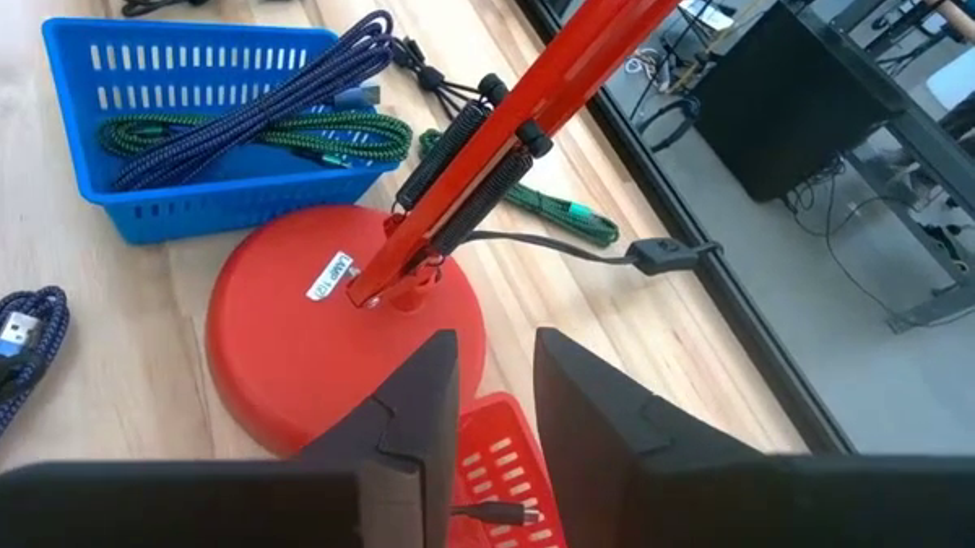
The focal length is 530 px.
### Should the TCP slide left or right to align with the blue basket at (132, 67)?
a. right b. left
b.

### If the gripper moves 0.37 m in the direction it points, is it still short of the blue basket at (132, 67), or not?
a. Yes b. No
b.

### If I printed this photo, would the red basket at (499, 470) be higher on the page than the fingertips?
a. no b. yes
a.

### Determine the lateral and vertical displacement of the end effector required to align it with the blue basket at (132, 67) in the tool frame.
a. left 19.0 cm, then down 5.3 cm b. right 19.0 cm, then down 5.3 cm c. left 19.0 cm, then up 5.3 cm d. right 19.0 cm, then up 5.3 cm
c.

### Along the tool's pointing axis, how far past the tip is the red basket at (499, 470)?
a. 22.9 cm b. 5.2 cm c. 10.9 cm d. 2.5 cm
c.

